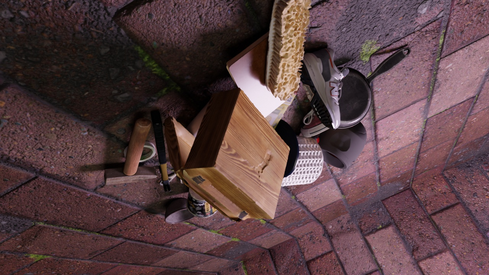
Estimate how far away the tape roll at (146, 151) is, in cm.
107.5
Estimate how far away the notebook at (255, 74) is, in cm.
90.4
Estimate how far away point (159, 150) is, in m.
1.046
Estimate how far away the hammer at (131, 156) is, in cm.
102.0
